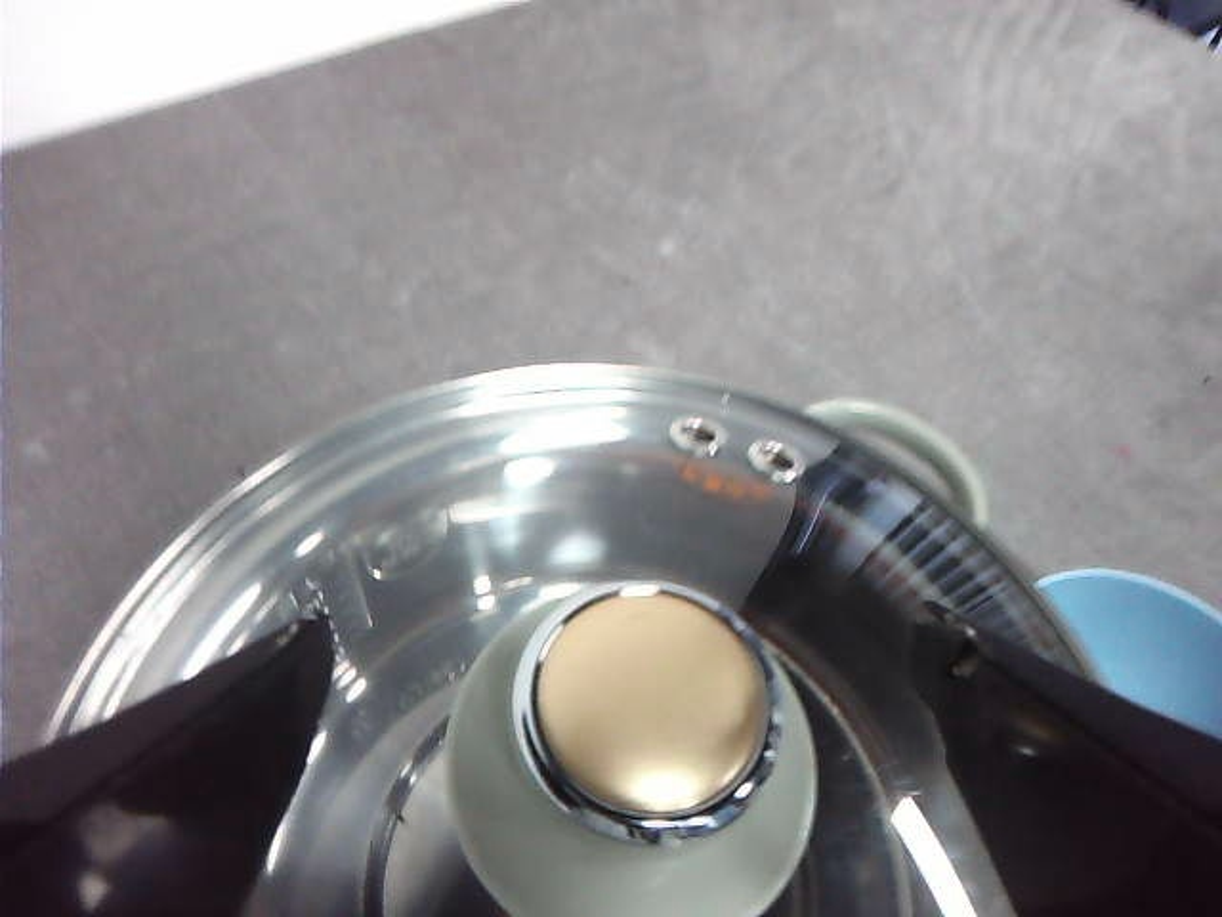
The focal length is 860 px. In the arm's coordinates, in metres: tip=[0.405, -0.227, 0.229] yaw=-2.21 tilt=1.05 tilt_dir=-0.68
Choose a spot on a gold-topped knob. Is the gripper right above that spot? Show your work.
Gold-topped knob: at (652, 715)
Going straight down, the gripper lands at: (617, 689)
Gap right in the image: about 0.006 m
Gap up in the image: about -0.004 m
Image right, in the arm's axes = (cos(yaw), sin(yaw)) = (cos(-2.21), sin(-2.21)) = (-0.597, -0.803)
Image up, in the arm's axes = (-sin(yaw), cos(yaw)) = (0.803, -0.597)
Move = gap right * image right + gap up * image up = 0.006 * (-0.597, -0.803) + (-0.004) * (0.803, -0.597) = (-0.007, -0.002) m
New position = tip + move = (0.405, -0.227) + (-0.007, -0.002) = (0.398, -0.229) m
Distance to move = sqrt((-0.007)^2 + (-0.002)^2) = 0.007 m
Lined up (within 0.02 m)? 0.007 < 0.02, so yes
